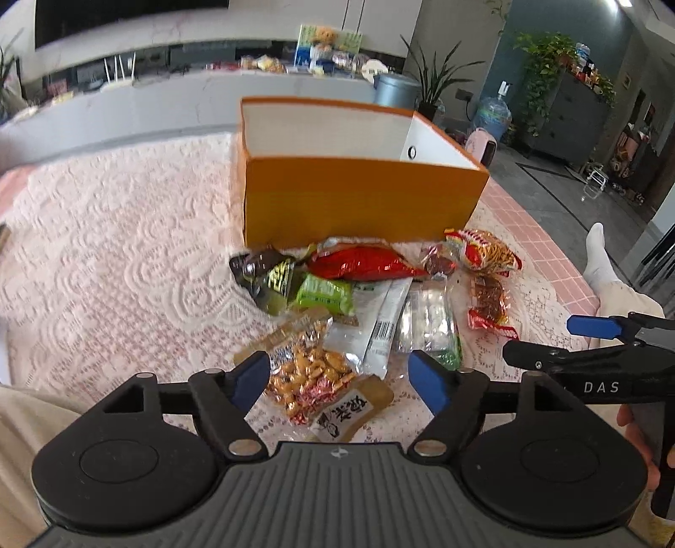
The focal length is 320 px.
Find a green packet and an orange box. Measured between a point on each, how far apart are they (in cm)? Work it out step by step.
Green packet: pixel (331, 294), depth ≈ 26.7 cm
Orange box: pixel (322, 168), depth ≈ 28.7 cm
Difference across the image ≈ 11.9 cm
Depth difference = 28.7 − 26.7 = 2.0 cm
Distance = √(difference across the image² + depth difference²) = √(11.9² + 2.0²) = 12.1 cm
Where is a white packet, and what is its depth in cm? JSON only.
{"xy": [376, 360], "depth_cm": 25.4}
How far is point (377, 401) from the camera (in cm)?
23.9
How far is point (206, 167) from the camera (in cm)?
45.2
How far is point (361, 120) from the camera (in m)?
0.468
